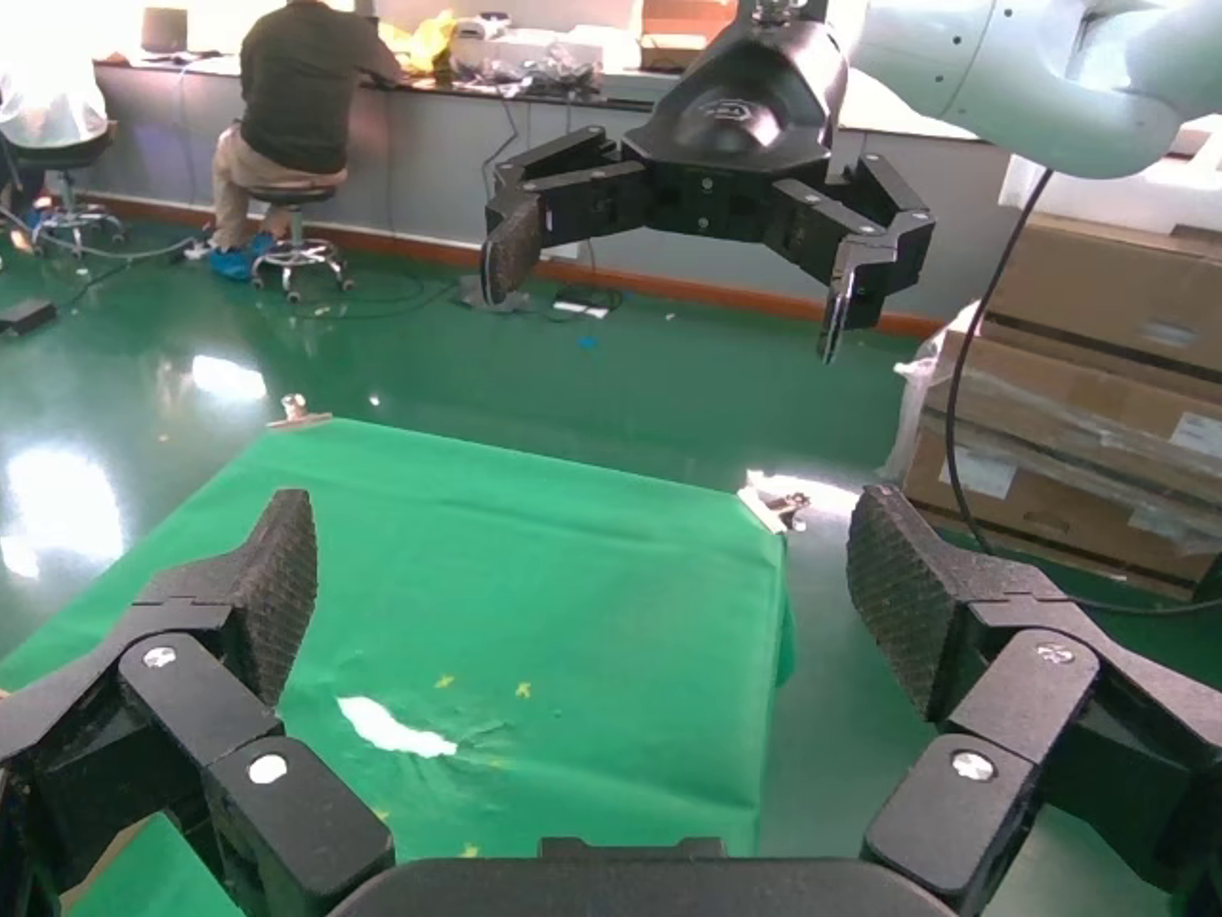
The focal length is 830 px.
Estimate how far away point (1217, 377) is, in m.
1.630
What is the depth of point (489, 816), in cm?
55.2
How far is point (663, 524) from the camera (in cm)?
81.5
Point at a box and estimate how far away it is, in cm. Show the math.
Position in the image: (1190, 314)
Endpoints: (1159, 387), (1201, 238)
Size in the image = √((1201 - 1159)² + (387 - 238)²) = 155 px
Real size ≈ 29.3 cm
Depth = focal length × real size / size in the image = 830 × 29.3 / 155 = 156.9 cm
